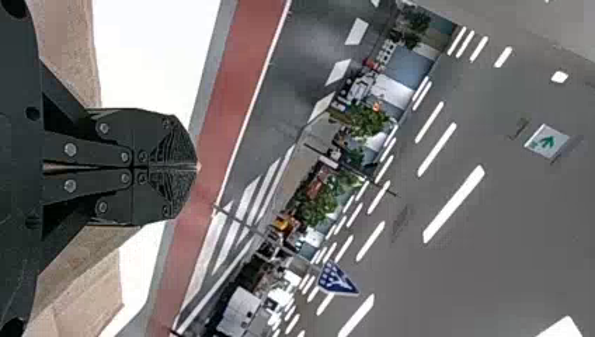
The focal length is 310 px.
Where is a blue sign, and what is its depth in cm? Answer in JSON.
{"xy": [338, 278], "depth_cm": 349.2}
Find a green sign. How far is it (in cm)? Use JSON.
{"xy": [546, 141], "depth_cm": 249.4}
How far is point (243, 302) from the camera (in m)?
7.766
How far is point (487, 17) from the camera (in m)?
1.617
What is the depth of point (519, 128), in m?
3.366
